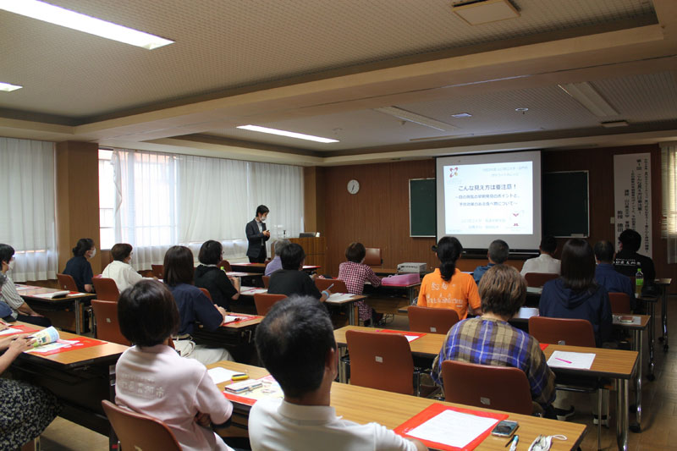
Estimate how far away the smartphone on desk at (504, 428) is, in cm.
168.5
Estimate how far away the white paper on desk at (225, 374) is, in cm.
238.5
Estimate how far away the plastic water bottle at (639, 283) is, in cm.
488.3
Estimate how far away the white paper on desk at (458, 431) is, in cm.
172.6
